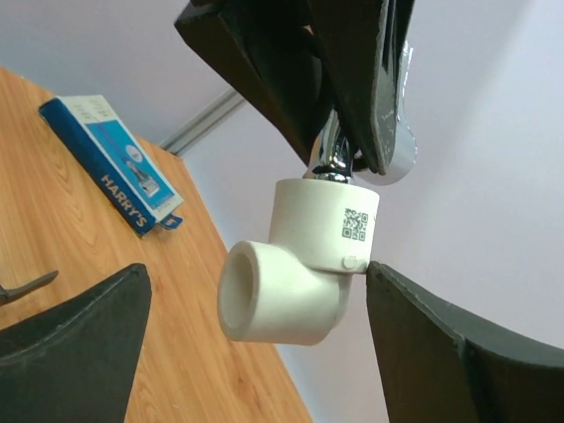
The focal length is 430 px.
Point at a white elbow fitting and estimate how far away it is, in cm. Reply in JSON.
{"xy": [285, 278], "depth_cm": 13.4}
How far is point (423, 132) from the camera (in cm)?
68.0
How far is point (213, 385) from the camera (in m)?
0.481
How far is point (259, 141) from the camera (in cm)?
79.6
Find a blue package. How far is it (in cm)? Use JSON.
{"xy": [83, 120], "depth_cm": 51.3}
